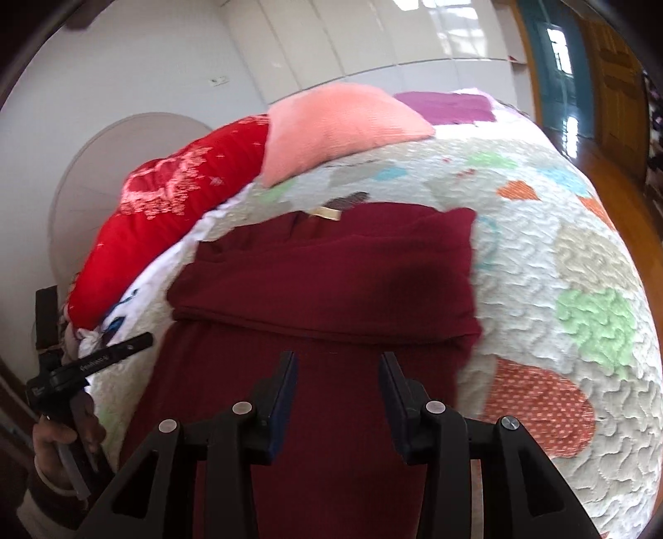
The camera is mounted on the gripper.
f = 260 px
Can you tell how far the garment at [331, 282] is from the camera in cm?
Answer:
23.4
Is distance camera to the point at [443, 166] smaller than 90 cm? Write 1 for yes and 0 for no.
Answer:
1
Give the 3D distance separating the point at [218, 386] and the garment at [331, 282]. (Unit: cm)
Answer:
14.5
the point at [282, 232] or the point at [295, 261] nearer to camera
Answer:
point at [295, 261]
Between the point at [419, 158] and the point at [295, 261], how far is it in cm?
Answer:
32.3
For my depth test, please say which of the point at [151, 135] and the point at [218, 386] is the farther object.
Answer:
point at [151, 135]
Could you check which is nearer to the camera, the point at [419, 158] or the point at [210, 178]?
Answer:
point at [419, 158]
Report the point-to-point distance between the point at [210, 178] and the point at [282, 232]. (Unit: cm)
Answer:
39.7
